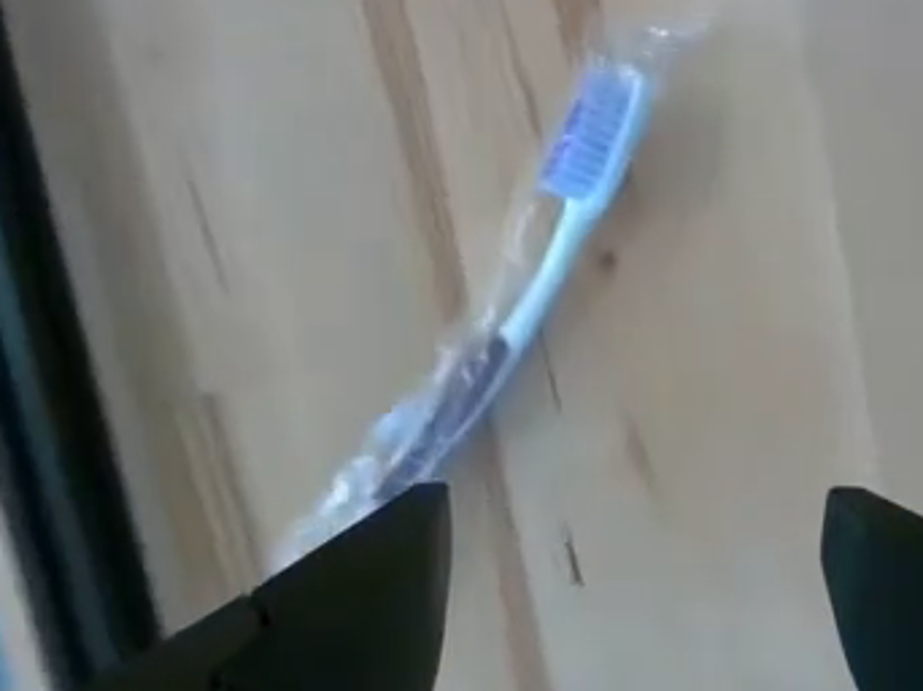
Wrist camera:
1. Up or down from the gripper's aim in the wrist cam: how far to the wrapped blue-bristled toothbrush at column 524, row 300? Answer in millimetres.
Up: 6 mm.
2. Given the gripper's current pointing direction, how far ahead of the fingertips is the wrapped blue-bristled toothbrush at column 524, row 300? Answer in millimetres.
97 mm.
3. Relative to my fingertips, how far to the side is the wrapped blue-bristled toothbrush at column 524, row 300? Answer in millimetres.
Left: 21 mm.
